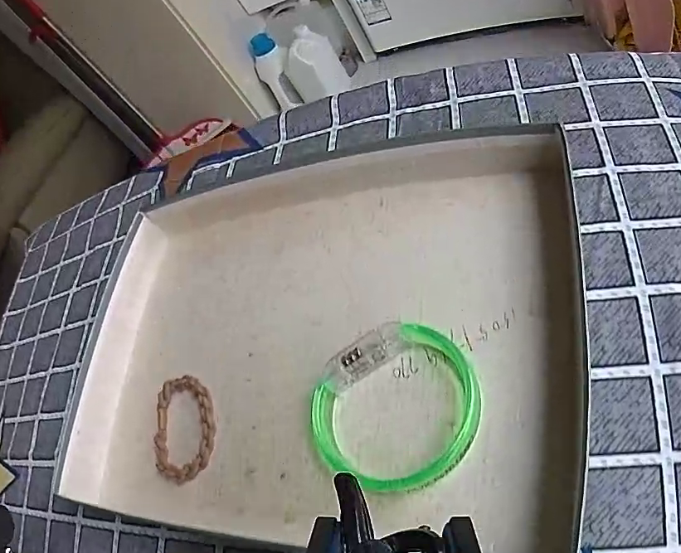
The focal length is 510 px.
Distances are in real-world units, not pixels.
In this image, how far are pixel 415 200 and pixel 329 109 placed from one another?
0.414ft

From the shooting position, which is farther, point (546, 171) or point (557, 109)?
point (557, 109)

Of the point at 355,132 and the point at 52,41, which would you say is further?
the point at 52,41

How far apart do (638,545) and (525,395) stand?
0.08m

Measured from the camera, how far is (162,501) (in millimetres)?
257

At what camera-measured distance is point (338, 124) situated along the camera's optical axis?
0.36 meters

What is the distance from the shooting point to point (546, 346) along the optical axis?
0.21 m

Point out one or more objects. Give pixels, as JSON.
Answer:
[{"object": "green plastic bangle", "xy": [396, 414]}, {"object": "braided tan bracelet", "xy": [184, 434]}]

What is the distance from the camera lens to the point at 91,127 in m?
1.24

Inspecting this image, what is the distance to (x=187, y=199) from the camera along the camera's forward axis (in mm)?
344

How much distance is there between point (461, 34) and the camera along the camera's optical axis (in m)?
1.31

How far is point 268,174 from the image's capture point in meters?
0.31

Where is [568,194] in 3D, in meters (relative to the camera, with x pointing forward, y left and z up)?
(0.215, -0.101, 0.042)

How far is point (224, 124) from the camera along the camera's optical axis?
4.058ft

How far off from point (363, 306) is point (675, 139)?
8.08 inches

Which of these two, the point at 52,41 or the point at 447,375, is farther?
the point at 52,41

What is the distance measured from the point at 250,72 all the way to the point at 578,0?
85.9cm

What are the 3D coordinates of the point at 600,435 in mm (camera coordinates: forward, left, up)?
(183, -107, -61)
